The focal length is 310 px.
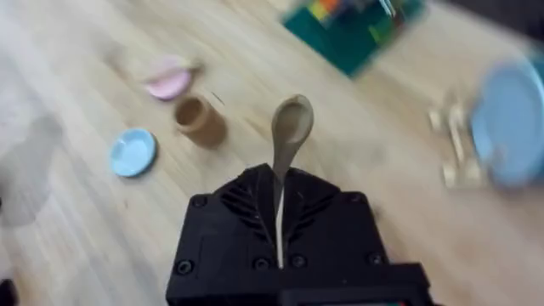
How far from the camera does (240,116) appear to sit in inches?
18.47

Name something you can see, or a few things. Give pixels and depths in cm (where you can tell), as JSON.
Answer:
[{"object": "container", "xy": [200, 121], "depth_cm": 41.8}, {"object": "wooden spoon", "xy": [290, 132]}]

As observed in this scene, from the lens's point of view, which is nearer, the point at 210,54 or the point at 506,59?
the point at 506,59

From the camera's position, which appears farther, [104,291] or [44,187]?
[44,187]

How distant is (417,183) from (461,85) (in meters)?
0.144

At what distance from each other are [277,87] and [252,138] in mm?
87

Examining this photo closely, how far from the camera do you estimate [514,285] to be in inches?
12.65

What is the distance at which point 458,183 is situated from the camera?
367 millimetres

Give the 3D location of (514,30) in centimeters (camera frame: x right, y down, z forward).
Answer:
(31.5, -15.7, 40.9)

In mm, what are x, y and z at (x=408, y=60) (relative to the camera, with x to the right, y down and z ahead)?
(184, -122, 431)

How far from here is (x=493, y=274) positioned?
32.9cm

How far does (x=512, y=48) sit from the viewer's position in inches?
15.77

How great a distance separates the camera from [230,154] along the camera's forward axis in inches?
17.77

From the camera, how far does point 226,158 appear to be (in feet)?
1.479

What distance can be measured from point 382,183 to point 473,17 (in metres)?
0.267

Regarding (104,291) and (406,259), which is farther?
(104,291)

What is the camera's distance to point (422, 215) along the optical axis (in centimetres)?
36.4

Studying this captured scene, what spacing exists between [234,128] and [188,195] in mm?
117
